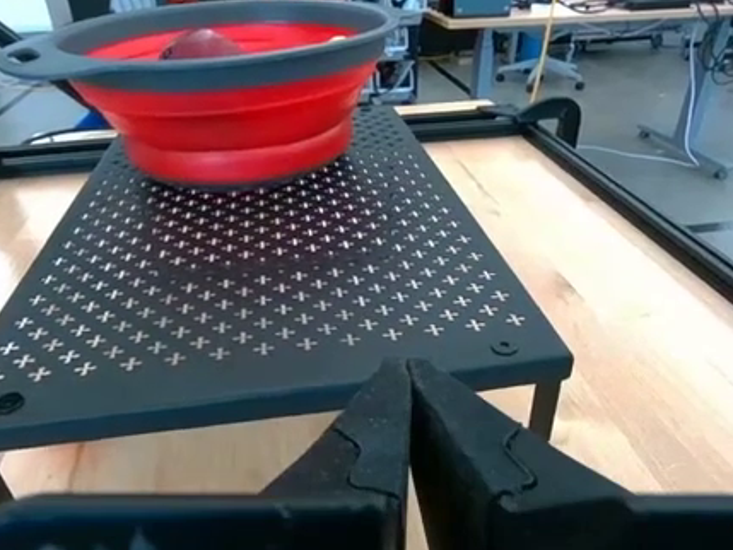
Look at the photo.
[INFO] nearest to cam (the spot at column 527, row 41|the spot at column 434, row 113): the spot at column 434, row 113
[INFO] depth reading for the spot at column 708, row 74: 2.7m
[INFO] depth offset the spot at column 588, row 55 relative to the spot at column 361, row 64: 4.7m
